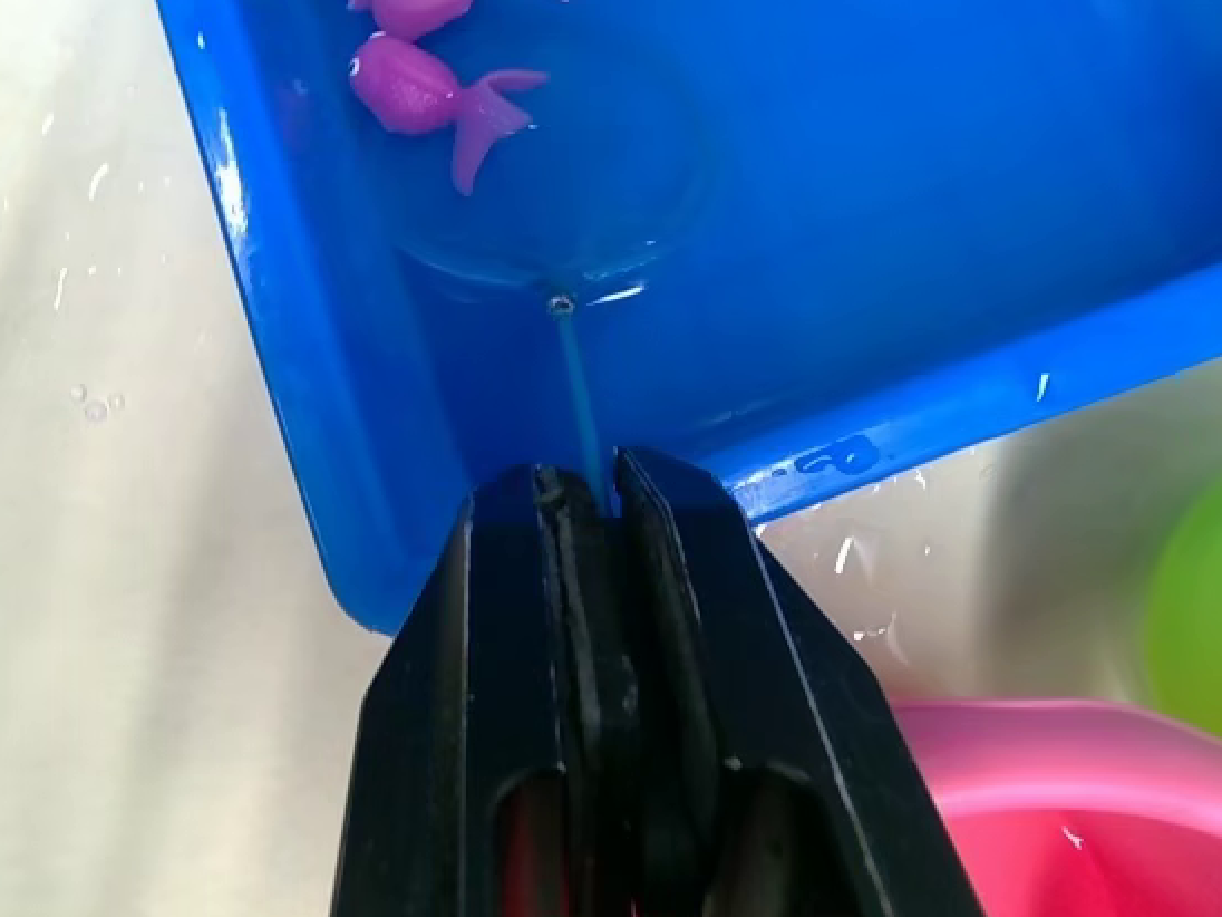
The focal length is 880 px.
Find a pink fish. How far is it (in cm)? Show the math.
Location: (411, 92)
Opposite edges: (383, 34), (506, 136)
Size in the image = sqrt((506 - 383)^2 + (136 - 34)^2) = 160 px
Physical size: about 3.1 cm
Distance = focal length * physical size / size in the image = 880 * 3.1 / 160 = 17.1 cm
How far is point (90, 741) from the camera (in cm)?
19.2
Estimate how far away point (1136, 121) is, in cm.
17.4
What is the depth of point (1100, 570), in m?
0.174
